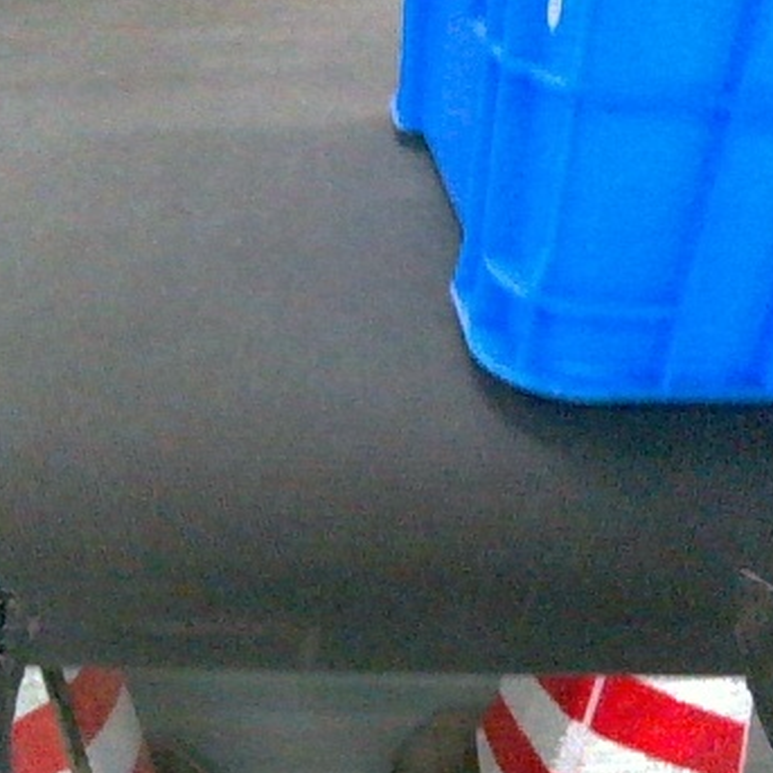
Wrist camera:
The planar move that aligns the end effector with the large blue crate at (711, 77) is 8.3 centimetres right and 2.9 centimetres up.
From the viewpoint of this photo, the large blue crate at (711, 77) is 21.2 centimetres away.
